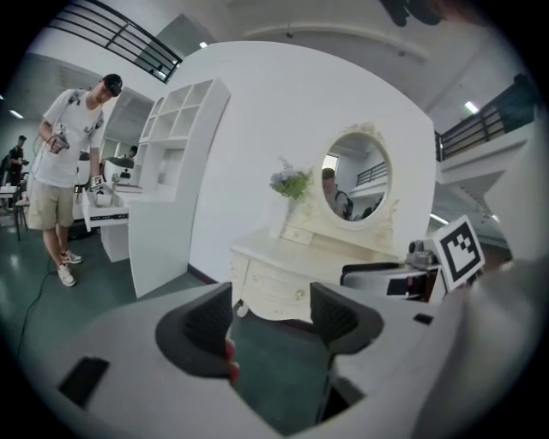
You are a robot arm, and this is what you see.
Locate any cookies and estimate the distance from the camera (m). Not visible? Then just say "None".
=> None
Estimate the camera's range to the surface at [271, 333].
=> Its depth is about 0.797 metres.
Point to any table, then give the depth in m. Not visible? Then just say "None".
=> [292, 275], 0.396 metres
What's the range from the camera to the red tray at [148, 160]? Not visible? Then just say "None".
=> None
